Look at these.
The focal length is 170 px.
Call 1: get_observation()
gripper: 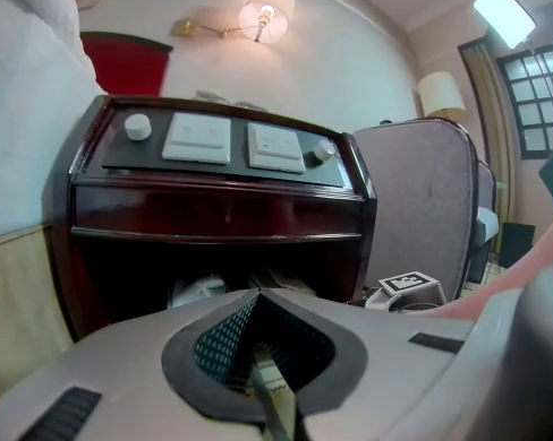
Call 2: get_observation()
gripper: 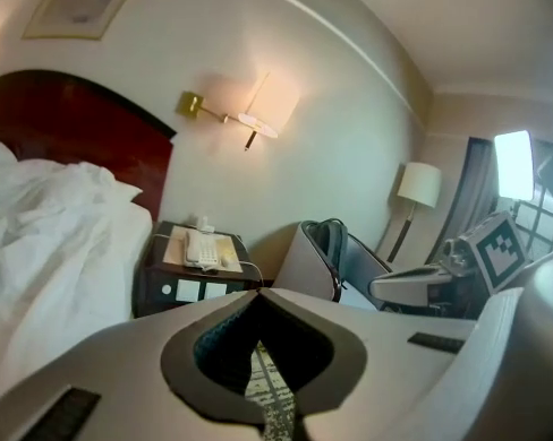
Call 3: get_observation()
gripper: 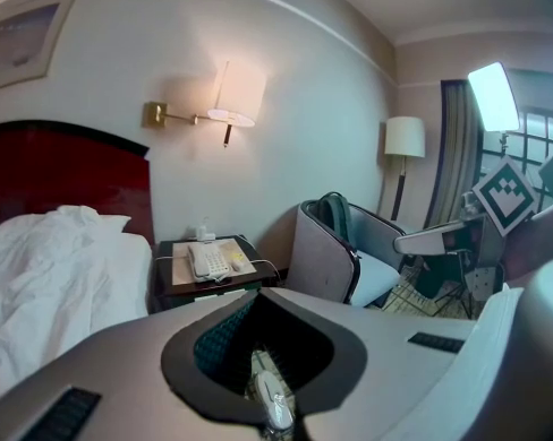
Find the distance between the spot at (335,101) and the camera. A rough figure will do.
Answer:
roughly 1172 mm
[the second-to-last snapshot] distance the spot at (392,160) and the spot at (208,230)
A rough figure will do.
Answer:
roughly 1860 mm
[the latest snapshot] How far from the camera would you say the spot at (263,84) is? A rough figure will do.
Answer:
roughly 697 mm
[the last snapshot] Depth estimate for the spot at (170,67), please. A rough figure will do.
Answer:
roughly 563 mm
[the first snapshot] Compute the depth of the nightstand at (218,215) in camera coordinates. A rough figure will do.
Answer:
roughly 201 mm
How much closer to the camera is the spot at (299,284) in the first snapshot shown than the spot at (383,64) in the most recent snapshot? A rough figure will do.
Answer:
977 mm
